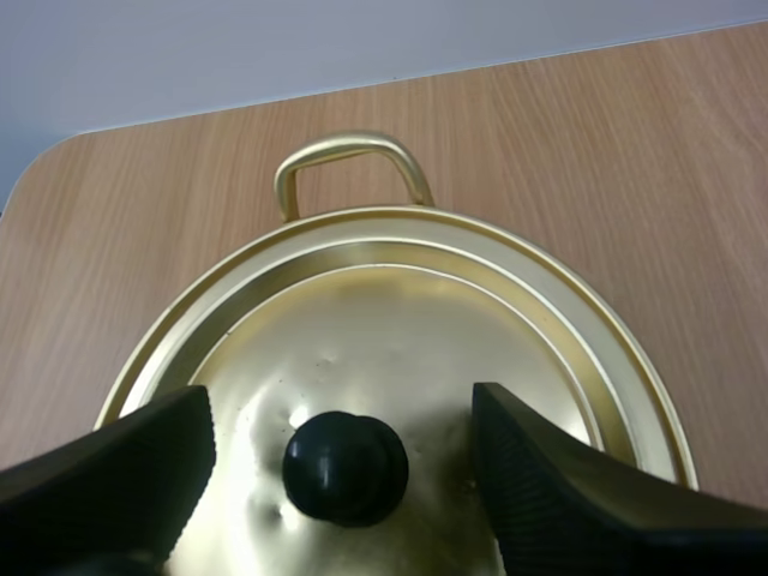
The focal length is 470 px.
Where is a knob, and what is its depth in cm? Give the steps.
Position in the image: (343, 466)
Opposite edges: (332, 522), (358, 417)
Apparent size = √((358 − 332)² + (522 − 417)²) = 108 px
True size ≈ 2.4 cm
Depth = focal length × true size ÷ apparent size = 470 × 2.4 ÷ 108 = 10.4 cm
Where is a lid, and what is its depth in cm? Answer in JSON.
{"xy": [395, 306], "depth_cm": 14.9}
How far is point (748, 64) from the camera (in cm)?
24.1
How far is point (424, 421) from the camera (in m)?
0.13
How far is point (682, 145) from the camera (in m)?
0.23
